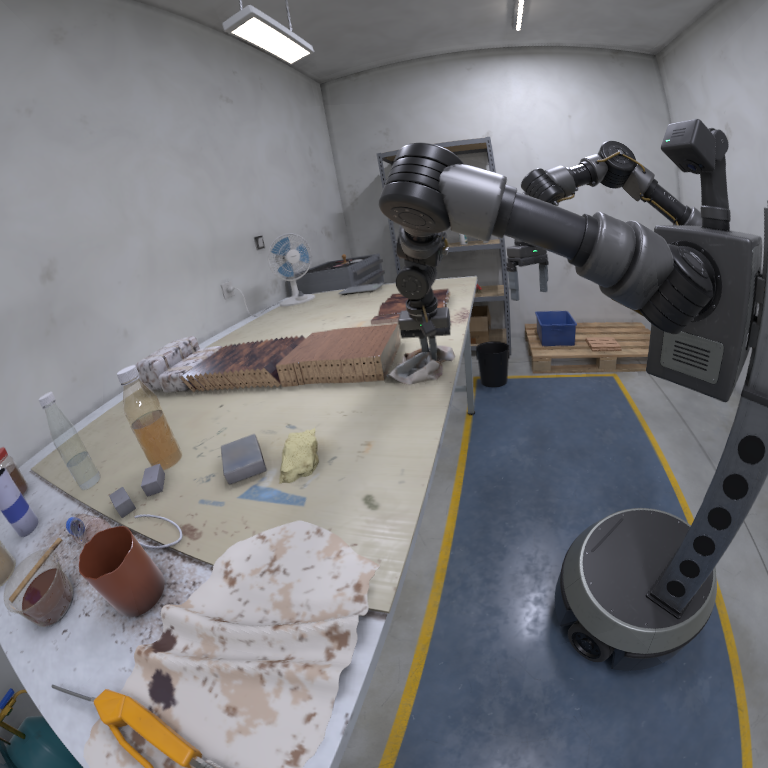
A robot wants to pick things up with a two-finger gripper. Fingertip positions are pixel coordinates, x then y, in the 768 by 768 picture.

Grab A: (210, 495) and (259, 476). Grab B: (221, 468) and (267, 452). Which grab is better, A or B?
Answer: B

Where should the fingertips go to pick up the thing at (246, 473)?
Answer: [[221, 469], [267, 452]]

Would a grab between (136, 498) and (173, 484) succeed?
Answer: Yes

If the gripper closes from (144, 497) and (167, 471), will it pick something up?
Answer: No

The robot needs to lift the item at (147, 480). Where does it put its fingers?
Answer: [[139, 491], [172, 478]]

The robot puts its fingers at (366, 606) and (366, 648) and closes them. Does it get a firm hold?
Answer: No

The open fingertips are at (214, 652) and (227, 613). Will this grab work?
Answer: Yes

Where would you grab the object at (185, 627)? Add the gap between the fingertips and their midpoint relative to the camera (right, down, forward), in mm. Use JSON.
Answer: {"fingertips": [[242, 655], [248, 617]], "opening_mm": 48, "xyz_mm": [-144, 262, 288]}

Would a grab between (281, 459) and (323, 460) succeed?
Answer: Yes

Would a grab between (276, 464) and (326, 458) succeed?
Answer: Yes

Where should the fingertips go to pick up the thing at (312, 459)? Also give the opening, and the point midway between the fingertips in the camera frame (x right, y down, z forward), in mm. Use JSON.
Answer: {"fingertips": [[279, 469], [323, 448]], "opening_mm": 81, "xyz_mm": [-134, 122, 564]}

